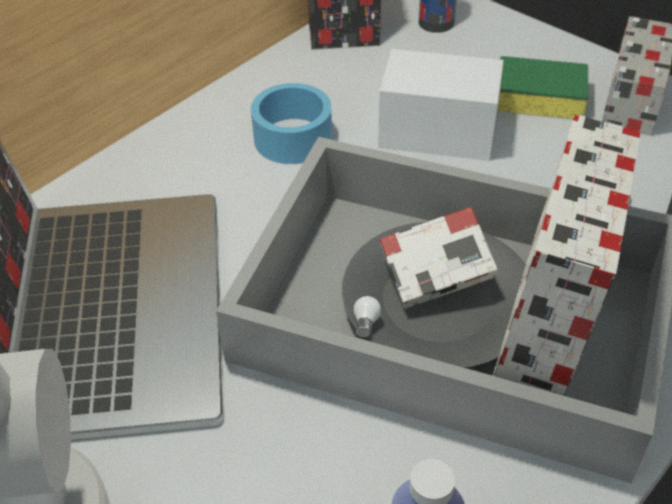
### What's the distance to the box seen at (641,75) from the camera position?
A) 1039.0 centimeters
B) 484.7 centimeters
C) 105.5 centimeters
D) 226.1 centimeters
C) 105.5 centimeters

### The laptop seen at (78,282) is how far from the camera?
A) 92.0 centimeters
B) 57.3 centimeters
A) 92.0 centimeters

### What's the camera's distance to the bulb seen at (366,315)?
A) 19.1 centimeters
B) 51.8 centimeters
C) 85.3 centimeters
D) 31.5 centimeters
C) 85.3 centimeters

